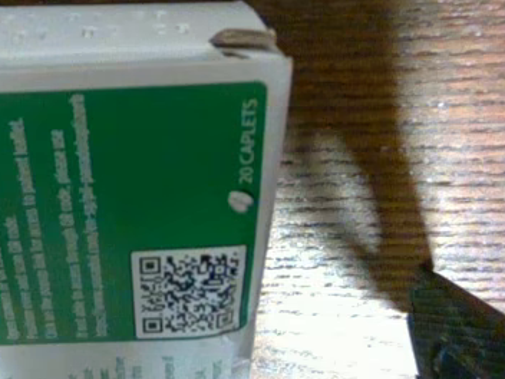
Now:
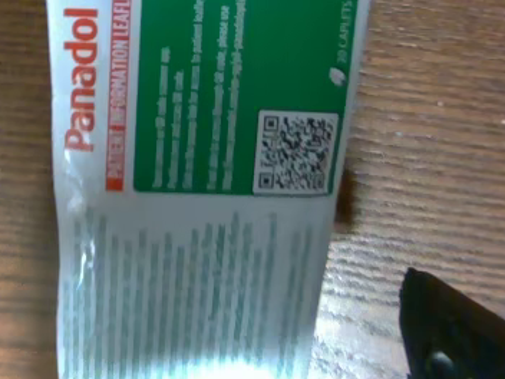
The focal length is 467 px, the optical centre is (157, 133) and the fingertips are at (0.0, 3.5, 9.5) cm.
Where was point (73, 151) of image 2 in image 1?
out of view
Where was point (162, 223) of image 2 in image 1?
[30, 371]
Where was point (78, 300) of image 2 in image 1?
out of view
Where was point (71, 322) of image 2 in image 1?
out of view
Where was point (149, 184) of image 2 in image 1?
[3, 337]
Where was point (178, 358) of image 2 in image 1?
out of view
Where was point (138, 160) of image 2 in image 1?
out of view
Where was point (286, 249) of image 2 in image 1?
out of view
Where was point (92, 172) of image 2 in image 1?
out of view
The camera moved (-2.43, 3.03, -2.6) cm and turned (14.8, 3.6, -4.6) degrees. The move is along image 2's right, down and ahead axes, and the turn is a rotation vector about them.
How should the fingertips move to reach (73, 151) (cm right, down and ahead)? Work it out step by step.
Same point in image 1: out of view, so can't triangulate
Estimated depth ≈ 7.5 cm
Right of the camera = (x - centre x) · depth / focal length = (73 - 157) · 7.5 / 467 = -1.3 cm
Down from the camera = (y - centre y) · depth / focal length = (151 - 133) · 7.5 / 467 = 0.3 cm
Offset = (right, down, depth) - fingertips = (-1.3, 0.3, 7.5) - (0.0, 3.5, 9.5) = (-1.3, -3.2, -2.0) cm
Would closing now pinch that exact spot? no
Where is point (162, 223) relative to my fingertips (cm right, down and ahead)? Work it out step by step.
Same point in image 1: (30, 371)
Lens distortion: small
Corrected for the turn = (30, 371) rotated by (-14.8, -3.6, 4.6) degrees = (-59, 543)
Parallax in y = 543 - 223 = 320 px
Pixels from centre = 543 - 133 = 410 px
Depth = (focal length · move down - pixels from centre · move ahead) / parallax = (467 · 3.03 - 410 · (-2.6)) / 320 = (1415.01 - (-1066)) / 320 = 2481.01 / 320 = 7.8 cm
Right of the camera = (x - centre x) · depth / focal length = (162 - 157) · 7.8 / 467 = 0.1 cm
Down from the camera = (y - centre y) · depth / focal length = (223 - 133) · 7.8 / 467 = 1.5 cm
Offset = (right, down, depth) - fingertips = (0.1, 1.5, 7.8) - (0.0, 3.5, 9.5) = (0.1, -2.0, -1.7) cm
Would closing now pinch that exact spot? no
